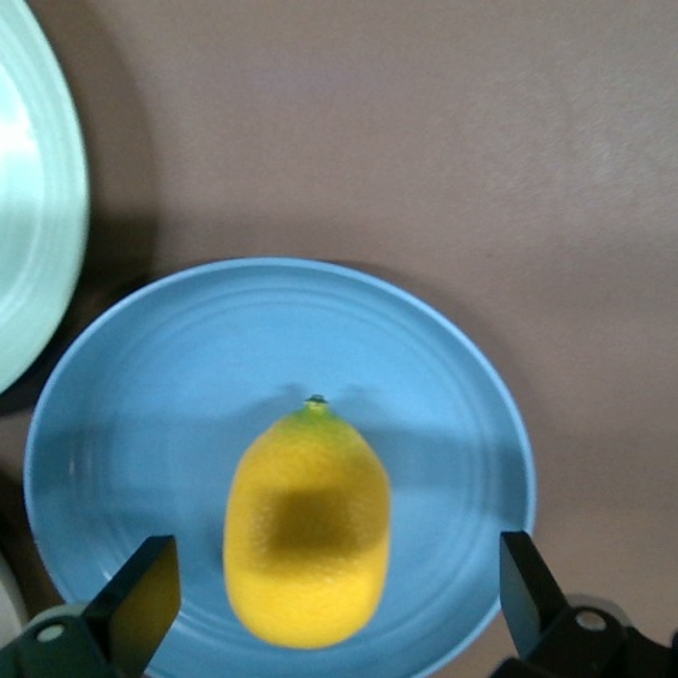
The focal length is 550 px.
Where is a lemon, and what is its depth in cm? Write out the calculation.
Location: (307, 530)
Endpoints: (307, 400), (307, 649)
Size in pixels = 649 - 400 = 249 px
Physical size ≈ 8.6 cm
Depth = focal length * physical size / size in pixels = 550 * 8.6 / 249 = 19.0 cm
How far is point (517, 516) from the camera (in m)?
0.215
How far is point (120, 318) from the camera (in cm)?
19.3
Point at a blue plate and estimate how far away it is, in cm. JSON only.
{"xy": [133, 424], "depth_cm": 21.8}
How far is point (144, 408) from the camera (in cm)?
21.7
